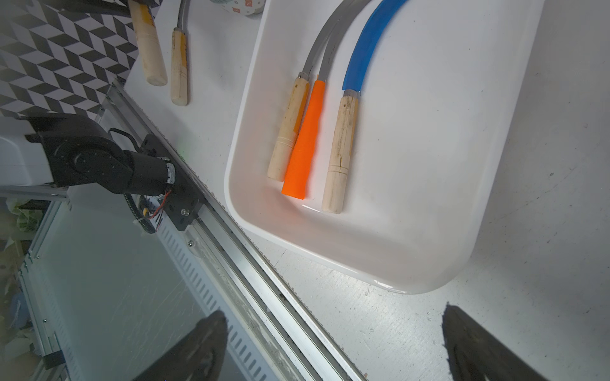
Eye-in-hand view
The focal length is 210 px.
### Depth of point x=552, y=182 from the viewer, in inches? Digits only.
7.3

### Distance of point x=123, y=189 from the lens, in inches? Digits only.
12.1

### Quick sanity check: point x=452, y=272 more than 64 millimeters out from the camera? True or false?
True

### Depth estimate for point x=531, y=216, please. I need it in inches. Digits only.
7.5

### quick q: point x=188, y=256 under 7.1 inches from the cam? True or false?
False

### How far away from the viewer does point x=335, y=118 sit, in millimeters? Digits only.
264

